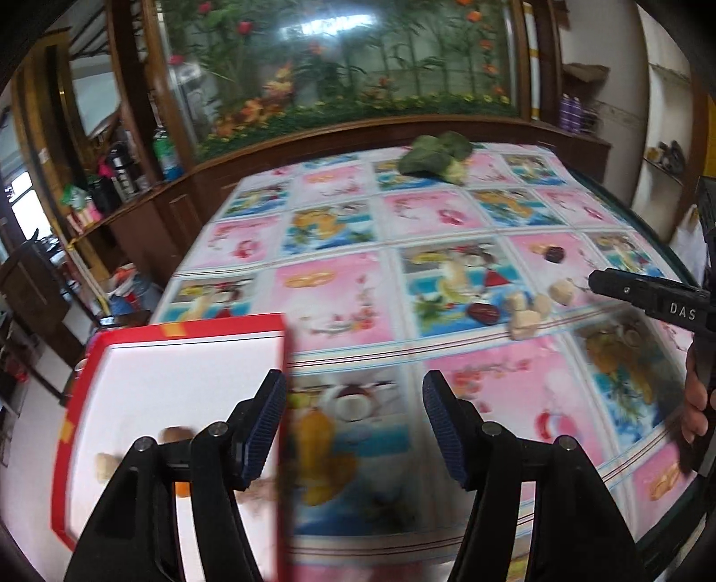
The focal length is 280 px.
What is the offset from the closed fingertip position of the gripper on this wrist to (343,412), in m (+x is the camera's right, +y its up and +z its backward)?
(-0.008, -0.045, -0.058)

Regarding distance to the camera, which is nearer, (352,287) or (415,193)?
(352,287)

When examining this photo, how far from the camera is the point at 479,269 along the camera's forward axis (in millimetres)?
270

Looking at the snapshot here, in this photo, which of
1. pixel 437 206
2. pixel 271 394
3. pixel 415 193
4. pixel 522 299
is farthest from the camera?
pixel 415 193

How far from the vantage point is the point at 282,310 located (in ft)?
0.893

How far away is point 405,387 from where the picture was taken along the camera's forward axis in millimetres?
195

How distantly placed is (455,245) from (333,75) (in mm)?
1197

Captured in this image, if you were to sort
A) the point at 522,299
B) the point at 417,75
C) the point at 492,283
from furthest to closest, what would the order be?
the point at 417,75
the point at 492,283
the point at 522,299

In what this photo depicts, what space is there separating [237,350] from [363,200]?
302 millimetres

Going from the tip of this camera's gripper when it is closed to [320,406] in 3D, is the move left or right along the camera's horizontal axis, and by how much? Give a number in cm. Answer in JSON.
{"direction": "left", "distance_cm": 2.5}

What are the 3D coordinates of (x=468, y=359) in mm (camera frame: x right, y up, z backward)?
(89, -45, -202)

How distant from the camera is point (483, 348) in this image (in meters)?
0.205

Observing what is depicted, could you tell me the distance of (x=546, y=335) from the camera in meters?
0.201

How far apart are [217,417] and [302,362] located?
0.282ft

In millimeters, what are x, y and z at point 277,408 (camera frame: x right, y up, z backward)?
(-30, -40, -97)

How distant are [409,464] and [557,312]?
0.196 meters

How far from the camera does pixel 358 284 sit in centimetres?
28.1

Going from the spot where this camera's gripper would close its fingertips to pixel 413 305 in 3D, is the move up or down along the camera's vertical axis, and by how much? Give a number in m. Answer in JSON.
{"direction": "up", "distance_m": 0.032}

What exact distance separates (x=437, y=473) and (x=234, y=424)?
0.444 feet

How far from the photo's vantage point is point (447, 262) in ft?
0.932

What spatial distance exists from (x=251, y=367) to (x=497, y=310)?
0.737 feet

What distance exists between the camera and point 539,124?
3.327ft

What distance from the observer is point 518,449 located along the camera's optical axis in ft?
0.198

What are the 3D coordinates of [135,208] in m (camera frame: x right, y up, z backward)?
(-1.142, 0.491, -1.035)

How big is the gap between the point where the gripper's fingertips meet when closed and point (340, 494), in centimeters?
9.0

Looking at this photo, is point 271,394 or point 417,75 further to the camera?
point 417,75

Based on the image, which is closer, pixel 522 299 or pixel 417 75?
pixel 522 299
